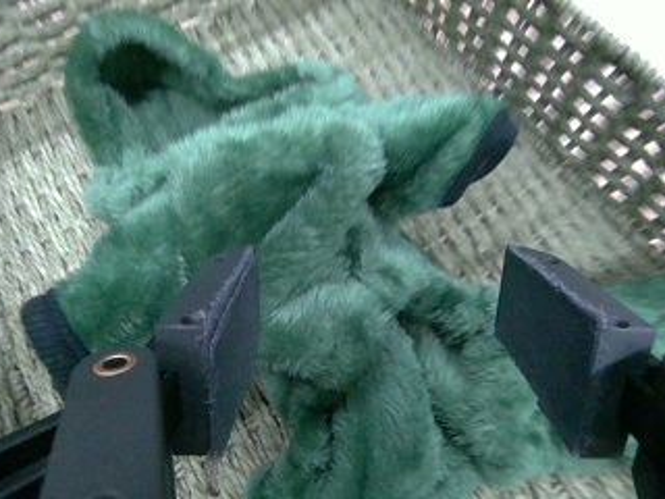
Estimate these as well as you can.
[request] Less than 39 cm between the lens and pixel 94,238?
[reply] Yes.
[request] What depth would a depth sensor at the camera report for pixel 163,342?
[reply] 6.9 cm.
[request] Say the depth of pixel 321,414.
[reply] 15.5 cm.
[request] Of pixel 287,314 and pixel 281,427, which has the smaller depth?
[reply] Pixel 287,314.
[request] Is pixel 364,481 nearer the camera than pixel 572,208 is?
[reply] Yes.
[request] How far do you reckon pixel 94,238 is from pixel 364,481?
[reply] 16.4 cm.
